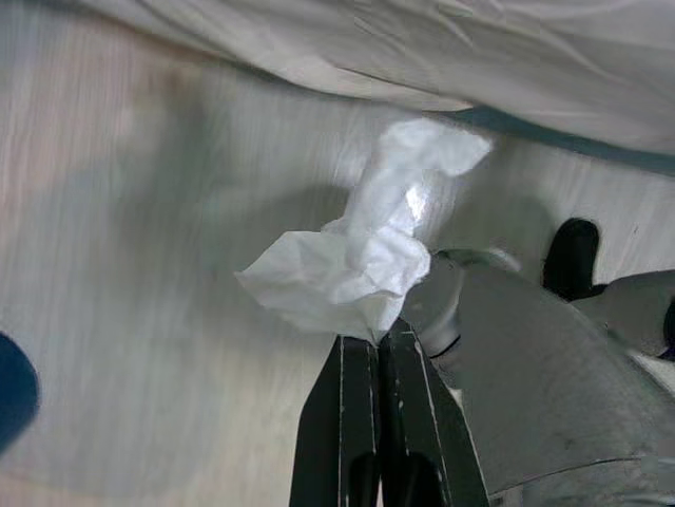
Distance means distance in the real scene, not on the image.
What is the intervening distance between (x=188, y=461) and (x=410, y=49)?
0.66 m

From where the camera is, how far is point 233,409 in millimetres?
655

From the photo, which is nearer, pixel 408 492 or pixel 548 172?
pixel 408 492

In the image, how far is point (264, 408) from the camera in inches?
25.85

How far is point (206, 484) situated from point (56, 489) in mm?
237

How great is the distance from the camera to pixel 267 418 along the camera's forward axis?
0.66 meters

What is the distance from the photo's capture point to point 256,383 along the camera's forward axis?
2.125 ft

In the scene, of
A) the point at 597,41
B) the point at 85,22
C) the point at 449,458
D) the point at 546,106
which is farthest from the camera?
the point at 85,22

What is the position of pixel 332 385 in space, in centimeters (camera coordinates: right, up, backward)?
(-0.1, -2.4, -7.7)

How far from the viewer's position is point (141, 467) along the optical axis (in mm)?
667

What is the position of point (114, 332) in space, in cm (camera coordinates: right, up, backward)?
(-33.0, -11.6, -62.8)

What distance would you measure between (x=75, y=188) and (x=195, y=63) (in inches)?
9.42

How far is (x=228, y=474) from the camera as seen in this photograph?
67.5 cm

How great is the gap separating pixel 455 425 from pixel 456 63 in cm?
27.6

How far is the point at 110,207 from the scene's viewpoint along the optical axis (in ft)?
1.97

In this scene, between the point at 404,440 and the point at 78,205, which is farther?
the point at 78,205

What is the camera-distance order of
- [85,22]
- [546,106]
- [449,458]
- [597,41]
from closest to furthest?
[449,458] → [597,41] → [546,106] → [85,22]

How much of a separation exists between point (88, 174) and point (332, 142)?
340 millimetres

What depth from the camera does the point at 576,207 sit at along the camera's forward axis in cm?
61.4

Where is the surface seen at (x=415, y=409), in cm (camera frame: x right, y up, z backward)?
(1.3, -2.6, -7.2)

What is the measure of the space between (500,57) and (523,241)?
40.2 cm

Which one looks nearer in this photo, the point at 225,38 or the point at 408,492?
the point at 408,492

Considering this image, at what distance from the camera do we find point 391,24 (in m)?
0.26
